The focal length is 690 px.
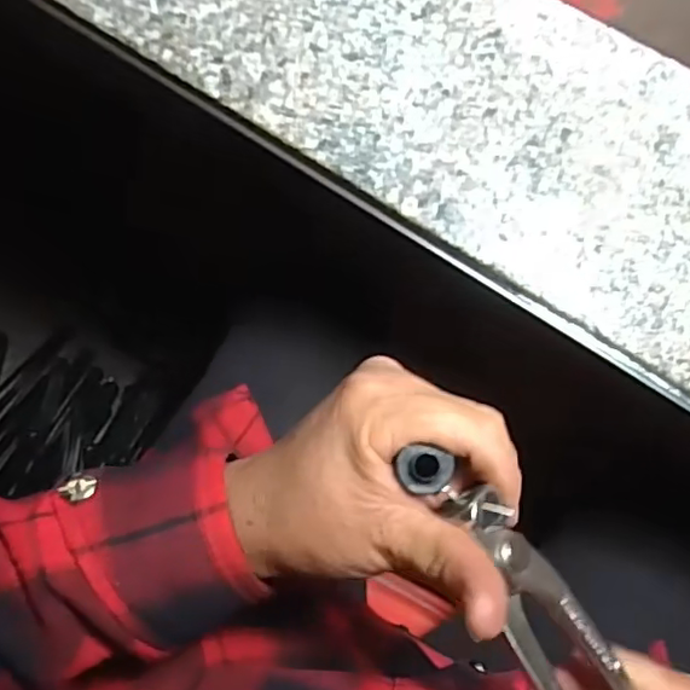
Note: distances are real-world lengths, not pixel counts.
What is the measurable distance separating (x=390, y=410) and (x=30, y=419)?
980 mm

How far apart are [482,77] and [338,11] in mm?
72

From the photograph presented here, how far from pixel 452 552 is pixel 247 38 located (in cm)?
25.9

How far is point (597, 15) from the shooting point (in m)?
0.36

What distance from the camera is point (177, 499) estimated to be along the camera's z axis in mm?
252

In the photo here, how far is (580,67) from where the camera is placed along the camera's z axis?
0.35m

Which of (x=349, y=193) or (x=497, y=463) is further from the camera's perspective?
(x=349, y=193)

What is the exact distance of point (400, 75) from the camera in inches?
13.65

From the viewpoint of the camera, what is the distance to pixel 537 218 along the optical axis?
330 mm

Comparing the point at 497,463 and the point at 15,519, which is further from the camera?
the point at 15,519

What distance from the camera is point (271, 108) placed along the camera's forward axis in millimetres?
341

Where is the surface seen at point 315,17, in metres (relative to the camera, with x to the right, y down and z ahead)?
(-0.010, -0.144, 0.353)

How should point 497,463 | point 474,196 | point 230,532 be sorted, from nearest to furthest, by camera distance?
point 497,463
point 230,532
point 474,196

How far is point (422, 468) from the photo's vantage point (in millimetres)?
213

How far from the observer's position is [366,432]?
0.707 feet

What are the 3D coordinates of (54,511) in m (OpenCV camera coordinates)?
(-0.103, 0.062, 0.254)

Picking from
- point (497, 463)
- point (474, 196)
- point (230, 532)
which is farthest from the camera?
point (474, 196)

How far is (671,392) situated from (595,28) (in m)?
0.18

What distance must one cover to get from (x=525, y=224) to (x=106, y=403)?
90.2cm

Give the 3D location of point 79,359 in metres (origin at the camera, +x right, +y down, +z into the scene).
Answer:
(-0.395, 0.035, 1.103)

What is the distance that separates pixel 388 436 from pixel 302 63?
20.4cm

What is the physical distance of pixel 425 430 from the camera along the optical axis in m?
0.21
